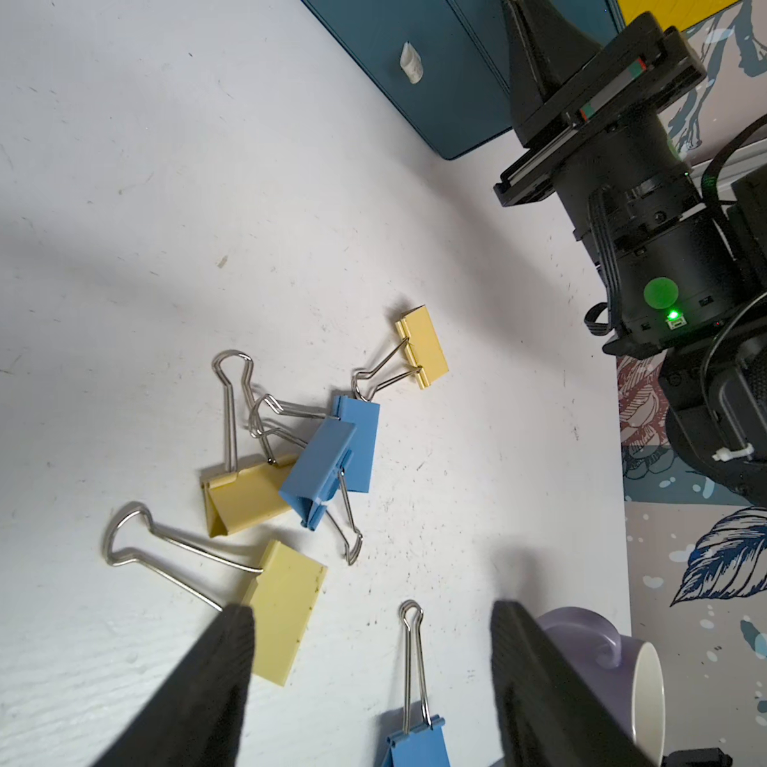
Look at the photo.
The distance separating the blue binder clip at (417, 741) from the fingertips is 23.4 cm.
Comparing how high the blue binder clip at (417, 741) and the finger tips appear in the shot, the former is lower.
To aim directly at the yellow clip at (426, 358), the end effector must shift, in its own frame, down.
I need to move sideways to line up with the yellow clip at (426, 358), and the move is 3.8 cm to the right.
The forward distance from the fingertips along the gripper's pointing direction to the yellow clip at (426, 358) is 22.2 cm.
